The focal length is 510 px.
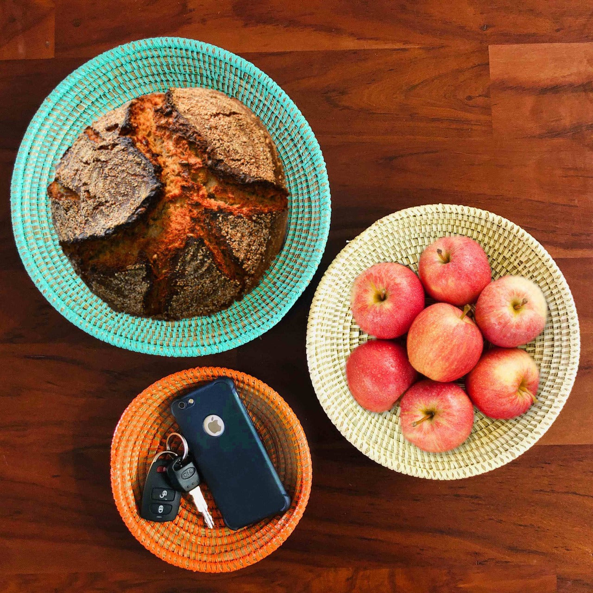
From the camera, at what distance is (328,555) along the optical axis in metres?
0.86

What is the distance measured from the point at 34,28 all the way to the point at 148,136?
1.36 ft

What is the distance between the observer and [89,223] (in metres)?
0.62

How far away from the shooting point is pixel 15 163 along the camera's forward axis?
717mm

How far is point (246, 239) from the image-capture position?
641mm

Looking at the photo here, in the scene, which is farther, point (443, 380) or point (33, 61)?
point (33, 61)

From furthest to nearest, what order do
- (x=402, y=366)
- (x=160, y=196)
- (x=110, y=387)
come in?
1. (x=110, y=387)
2. (x=402, y=366)
3. (x=160, y=196)

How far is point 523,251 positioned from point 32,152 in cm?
71

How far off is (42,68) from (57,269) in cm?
36

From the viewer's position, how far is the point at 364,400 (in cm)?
72

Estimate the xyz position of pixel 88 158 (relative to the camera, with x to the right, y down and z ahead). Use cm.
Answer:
(-26, -17, 63)

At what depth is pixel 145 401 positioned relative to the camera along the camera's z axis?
784mm

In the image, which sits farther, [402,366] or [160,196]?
[402,366]

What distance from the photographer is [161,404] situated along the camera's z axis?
82 centimetres

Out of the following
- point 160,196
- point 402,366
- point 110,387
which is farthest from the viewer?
point 110,387

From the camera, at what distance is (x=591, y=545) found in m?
0.85

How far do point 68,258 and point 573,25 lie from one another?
87cm

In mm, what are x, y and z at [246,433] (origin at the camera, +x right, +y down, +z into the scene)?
(-77, 212, 786)

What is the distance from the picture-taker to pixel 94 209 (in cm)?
62

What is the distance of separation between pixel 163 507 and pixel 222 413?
0.17 meters

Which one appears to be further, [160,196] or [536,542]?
[536,542]

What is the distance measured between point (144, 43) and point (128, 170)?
0.22 meters

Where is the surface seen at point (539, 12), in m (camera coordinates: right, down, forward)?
(0.40, -0.47, 0.84)
